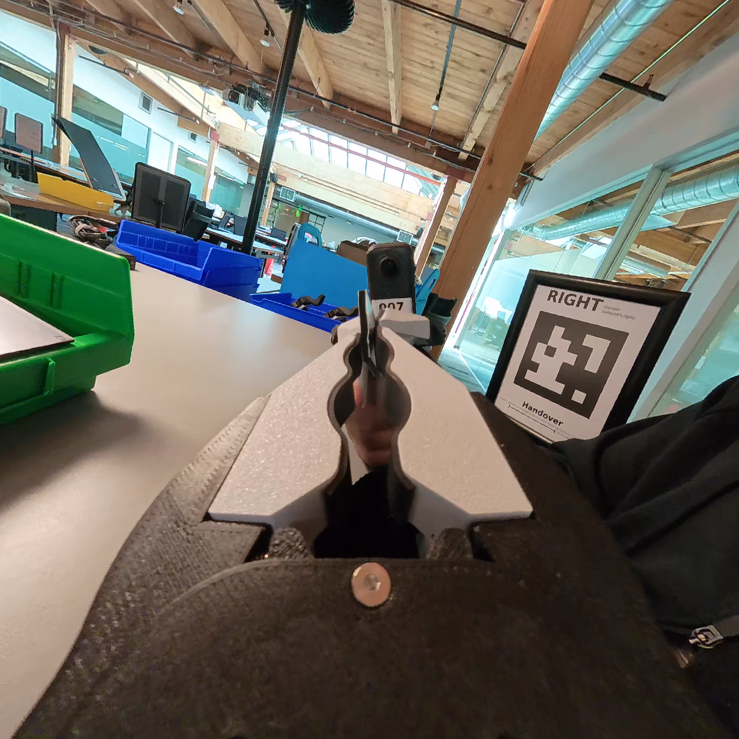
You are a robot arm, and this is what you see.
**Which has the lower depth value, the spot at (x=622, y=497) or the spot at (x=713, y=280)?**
the spot at (x=622, y=497)

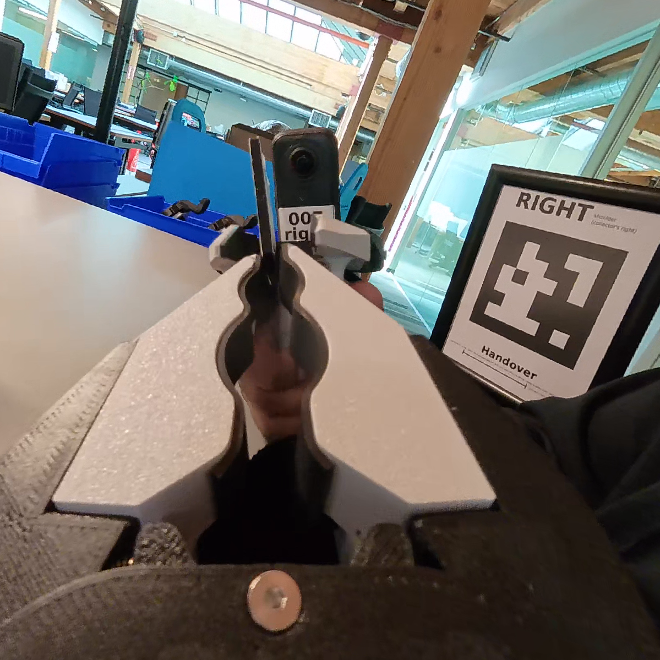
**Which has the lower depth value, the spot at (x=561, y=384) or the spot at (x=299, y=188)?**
the spot at (x=299, y=188)

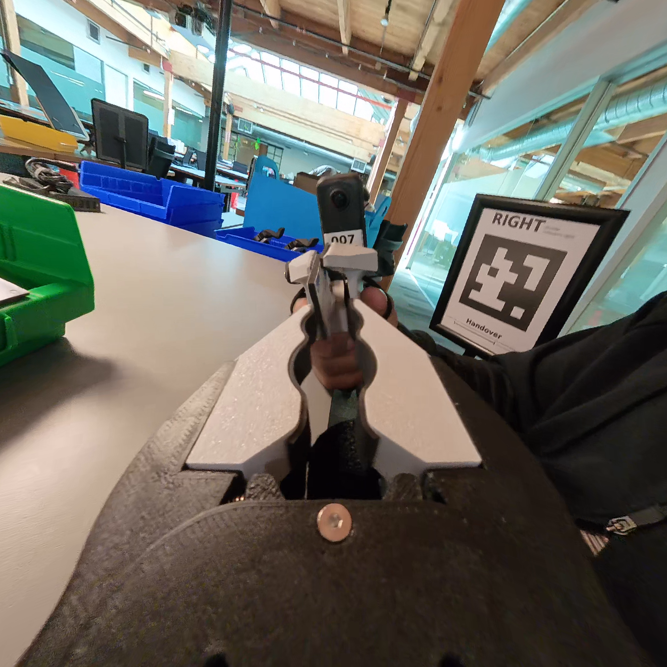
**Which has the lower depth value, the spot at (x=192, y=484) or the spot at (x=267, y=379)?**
the spot at (x=192, y=484)

